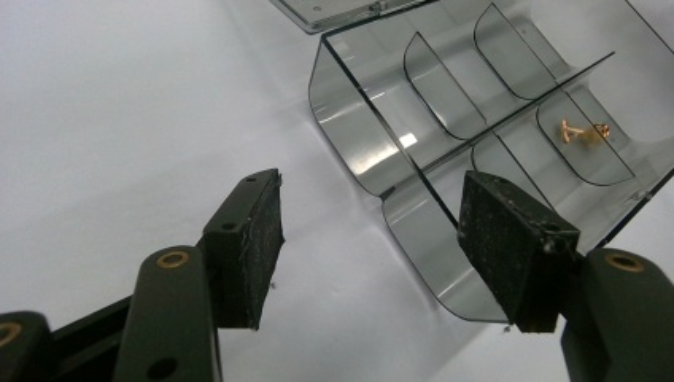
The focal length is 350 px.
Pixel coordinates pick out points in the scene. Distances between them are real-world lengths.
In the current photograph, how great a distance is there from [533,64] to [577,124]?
47 mm

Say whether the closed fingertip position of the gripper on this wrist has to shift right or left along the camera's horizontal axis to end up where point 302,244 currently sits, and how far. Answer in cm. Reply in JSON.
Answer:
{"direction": "left", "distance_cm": 2.4}

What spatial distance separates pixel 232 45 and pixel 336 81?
70mm

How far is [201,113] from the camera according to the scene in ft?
0.503

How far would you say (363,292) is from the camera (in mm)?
144

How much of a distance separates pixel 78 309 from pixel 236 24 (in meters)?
0.142

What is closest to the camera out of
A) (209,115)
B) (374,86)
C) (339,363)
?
(339,363)

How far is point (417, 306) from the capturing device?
14.8cm

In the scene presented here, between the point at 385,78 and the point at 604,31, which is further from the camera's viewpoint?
the point at 604,31

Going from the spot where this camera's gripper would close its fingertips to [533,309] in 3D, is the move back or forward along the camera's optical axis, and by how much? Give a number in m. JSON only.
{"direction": "back", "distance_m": 0.039}

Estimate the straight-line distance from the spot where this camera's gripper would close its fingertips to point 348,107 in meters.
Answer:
0.041

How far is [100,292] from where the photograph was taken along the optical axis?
0.122 meters

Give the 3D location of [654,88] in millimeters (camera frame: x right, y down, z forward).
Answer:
(182, -59, 197)

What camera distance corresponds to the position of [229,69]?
0.164 m

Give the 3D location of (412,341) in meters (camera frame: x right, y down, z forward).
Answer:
(0.031, 0.062, 0.143)

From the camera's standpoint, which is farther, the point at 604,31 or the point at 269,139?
the point at 604,31

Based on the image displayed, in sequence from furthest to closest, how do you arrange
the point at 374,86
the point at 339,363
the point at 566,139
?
the point at 566,139, the point at 374,86, the point at 339,363

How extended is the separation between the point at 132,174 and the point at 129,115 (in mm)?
27

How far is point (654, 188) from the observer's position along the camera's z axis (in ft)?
0.476

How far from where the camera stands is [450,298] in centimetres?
13.9

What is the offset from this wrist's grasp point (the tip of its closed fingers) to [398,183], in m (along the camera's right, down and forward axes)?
(0.013, -0.005, 0.018)

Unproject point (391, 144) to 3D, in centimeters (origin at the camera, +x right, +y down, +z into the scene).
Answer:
(1.9, -1.7, 12.1)

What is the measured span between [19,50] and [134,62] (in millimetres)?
43

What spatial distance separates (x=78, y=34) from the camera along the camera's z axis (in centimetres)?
15.2

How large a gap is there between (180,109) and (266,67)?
0.046m

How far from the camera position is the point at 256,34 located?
175mm
